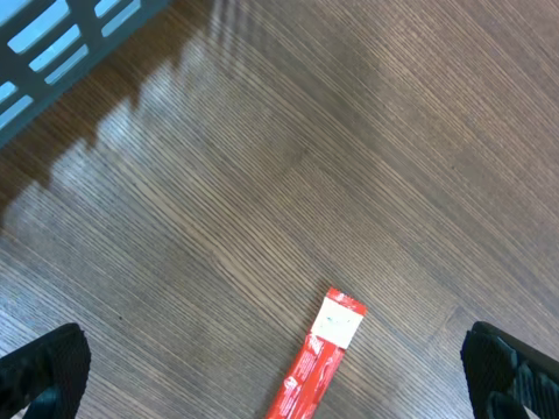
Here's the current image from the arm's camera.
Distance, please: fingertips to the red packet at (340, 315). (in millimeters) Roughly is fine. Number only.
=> 169
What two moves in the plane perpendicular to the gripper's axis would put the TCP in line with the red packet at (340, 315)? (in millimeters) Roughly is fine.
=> 43 to the right, 104 down
